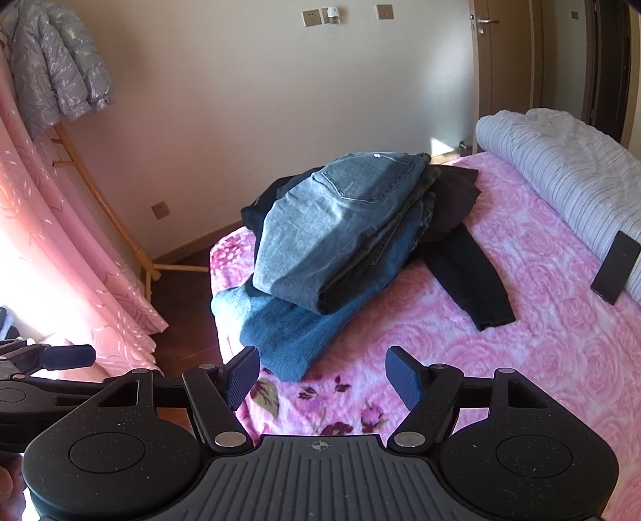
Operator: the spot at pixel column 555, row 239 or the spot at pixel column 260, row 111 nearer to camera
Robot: spot at pixel column 555, row 239
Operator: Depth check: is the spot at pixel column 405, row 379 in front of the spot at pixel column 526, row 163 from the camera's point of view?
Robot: yes
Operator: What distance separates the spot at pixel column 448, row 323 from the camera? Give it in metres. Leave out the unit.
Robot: 0.485
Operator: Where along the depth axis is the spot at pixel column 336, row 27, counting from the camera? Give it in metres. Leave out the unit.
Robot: 1.101
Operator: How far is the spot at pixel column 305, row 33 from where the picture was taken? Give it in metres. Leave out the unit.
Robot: 1.083
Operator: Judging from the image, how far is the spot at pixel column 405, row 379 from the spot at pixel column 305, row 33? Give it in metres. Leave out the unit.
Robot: 1.456
